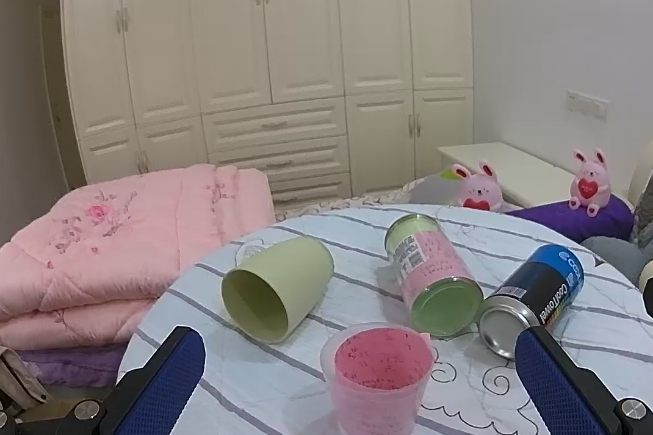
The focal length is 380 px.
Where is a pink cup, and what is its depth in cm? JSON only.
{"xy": [373, 366], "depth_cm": 24.6}
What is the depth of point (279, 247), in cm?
35.2
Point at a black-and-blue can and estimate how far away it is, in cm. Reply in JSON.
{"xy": [543, 286], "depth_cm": 28.0}
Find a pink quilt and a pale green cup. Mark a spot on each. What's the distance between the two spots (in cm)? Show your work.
Pink quilt: at (79, 277), depth: about 70.7 cm
Pale green cup: at (296, 286), depth: about 32.3 cm
Offset in the image plane: about 61.3 cm
Depth offset = 70.7 - 32.3 = 38.4 cm
Distance = sqrt(offset in the image plane^2 + depth offset^2) = sqrt(61.3^2 + 38.4^2) = 72.3 cm
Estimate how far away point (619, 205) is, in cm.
84.6
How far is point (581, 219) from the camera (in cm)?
81.5
